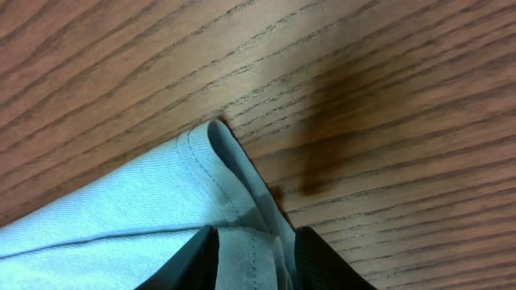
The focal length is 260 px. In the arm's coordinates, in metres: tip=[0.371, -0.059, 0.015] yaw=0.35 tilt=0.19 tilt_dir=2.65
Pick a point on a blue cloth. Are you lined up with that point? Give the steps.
Blue cloth: at (95, 241)
Spot straight below the gripper: (260, 213)
Gap right in the picture ≈ -0.086 m
Gap up in the picture ≈ -0.026 m
Picture right, in the arm's axes = (cos(yaw), sin(yaw)) = (cos(0.35), sin(0.35)) = (0.939, 0.343)
Picture up, in the arm's axes = (-sin(yaw), cos(yaw)) = (-0.343, 0.939)
Move = gap right · picture right + gap up · picture up = -0.086 · (0.939, 0.343) + (-0.026) · (-0.343, 0.939) = (-0.072, -0.054) m
Goal = tip + move = (0.371, -0.059) + (-0.072, -0.054) = (0.299, -0.113) m
Distance to move = √((-0.072)² + (-0.054)²) = 0.090 m
Lined up (within 0.02 m)? 0.090 ≥ 0.02, so no
